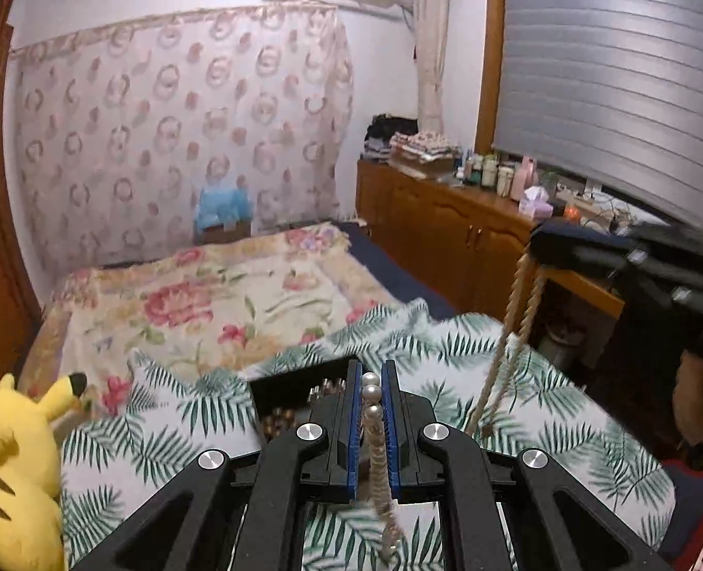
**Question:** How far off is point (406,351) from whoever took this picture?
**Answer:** 44 cm

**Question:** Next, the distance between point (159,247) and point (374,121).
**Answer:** 167 cm

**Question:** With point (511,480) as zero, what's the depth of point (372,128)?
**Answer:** 199 cm

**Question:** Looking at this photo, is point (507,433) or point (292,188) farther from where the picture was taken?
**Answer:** Point (292,188)

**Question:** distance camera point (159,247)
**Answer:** 178 cm

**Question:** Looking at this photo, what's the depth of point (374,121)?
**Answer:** 203 cm

